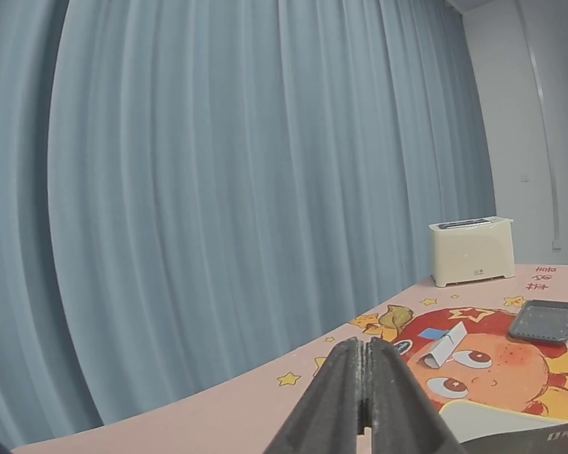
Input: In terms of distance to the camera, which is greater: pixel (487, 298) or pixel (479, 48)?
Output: Pixel (479, 48)
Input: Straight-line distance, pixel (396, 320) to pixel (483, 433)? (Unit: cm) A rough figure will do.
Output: 35 cm
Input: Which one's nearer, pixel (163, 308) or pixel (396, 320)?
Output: Pixel (396, 320)
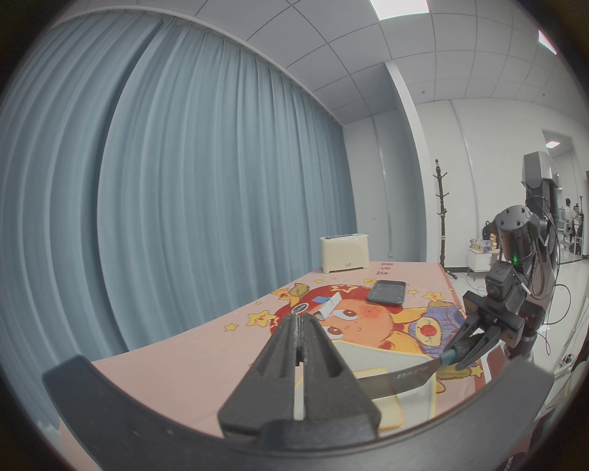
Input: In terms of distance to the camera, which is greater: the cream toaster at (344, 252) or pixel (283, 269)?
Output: Pixel (283, 269)
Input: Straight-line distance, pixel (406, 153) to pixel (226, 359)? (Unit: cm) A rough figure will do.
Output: 321 cm
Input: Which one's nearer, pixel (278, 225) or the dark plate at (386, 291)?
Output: The dark plate at (386, 291)
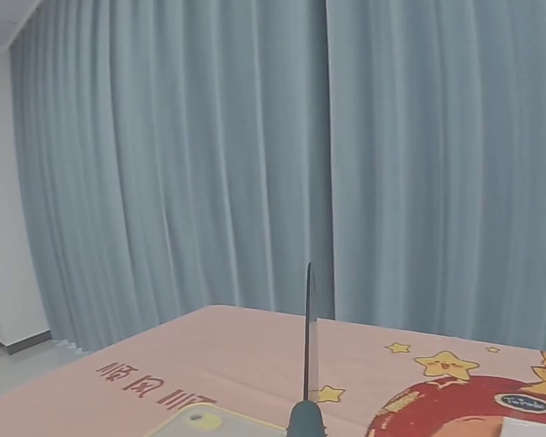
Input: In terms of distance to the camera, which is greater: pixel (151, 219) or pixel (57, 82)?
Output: Pixel (57, 82)
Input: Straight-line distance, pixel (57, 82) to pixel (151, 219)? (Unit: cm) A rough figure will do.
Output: 139 cm
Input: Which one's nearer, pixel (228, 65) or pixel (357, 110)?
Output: Pixel (357, 110)
